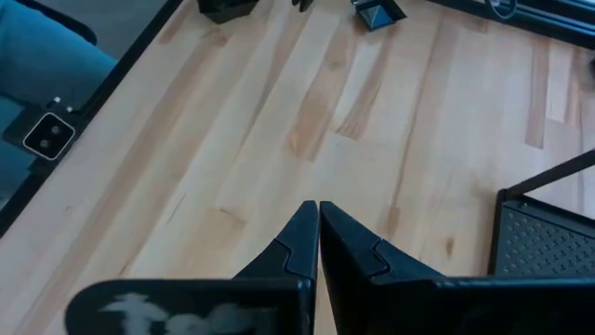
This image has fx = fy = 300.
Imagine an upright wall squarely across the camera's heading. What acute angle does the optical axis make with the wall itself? about 22°
